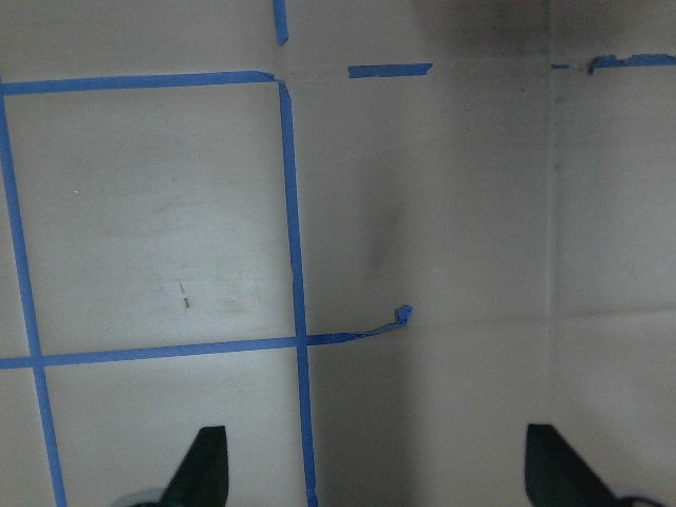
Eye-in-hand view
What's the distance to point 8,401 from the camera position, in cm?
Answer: Around 45.1 centimeters.
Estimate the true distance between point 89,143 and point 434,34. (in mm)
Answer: Estimated: 313 millimeters.
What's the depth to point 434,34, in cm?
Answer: Looks like 42.6 centimeters.
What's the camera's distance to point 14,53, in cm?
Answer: It's 40.4 centimeters away.
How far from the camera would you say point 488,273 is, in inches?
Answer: Around 18.3 inches.
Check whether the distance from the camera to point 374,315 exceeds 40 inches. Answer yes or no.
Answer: no
